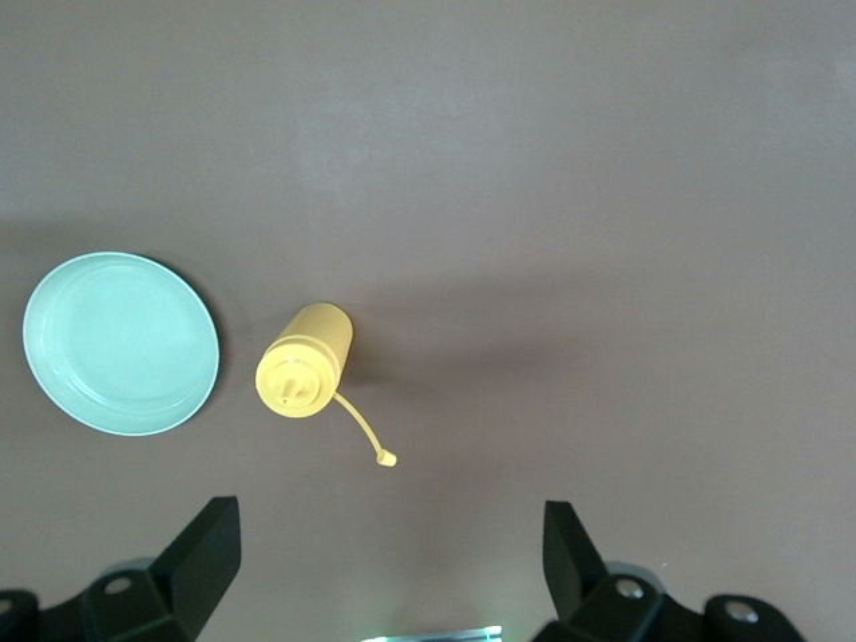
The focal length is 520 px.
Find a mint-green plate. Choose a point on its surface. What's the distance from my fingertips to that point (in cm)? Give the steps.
Where the fingertips would meet: pixel (397, 511), depth ≈ 16.4 cm
Mint-green plate: pixel (121, 337), depth ≈ 55.1 cm
Forward = object depth - fingertip depth = 55.1 - 16.4 = 38.7 cm
Right of the fingertips ≈ -32.2 cm
Down from the fingertips ≈ -4.4 cm
Distance = √(forward² + right² + down²) = √(38.7² + (-32.2)² + (-4.4)²) = 50.5 cm
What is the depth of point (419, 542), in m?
0.633
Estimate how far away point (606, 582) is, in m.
0.107
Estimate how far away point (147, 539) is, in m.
0.619
